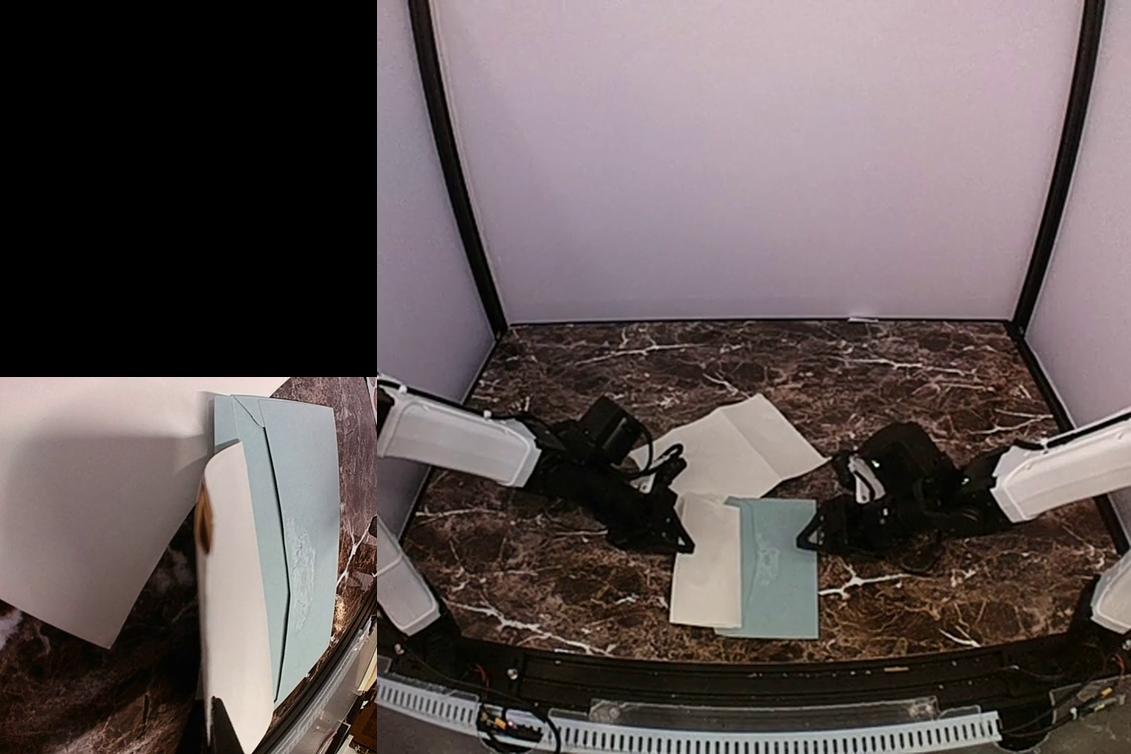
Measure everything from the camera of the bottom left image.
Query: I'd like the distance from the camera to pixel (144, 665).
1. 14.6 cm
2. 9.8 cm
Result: 2
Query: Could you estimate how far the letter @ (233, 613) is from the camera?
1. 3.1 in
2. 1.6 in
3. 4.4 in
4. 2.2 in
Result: 3
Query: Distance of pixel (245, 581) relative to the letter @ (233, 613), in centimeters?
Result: 1.5 cm
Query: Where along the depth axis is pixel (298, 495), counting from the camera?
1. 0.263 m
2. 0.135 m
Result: 2
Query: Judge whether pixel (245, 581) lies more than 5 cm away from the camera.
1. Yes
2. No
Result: 1
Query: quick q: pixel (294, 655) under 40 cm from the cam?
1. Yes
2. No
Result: 1
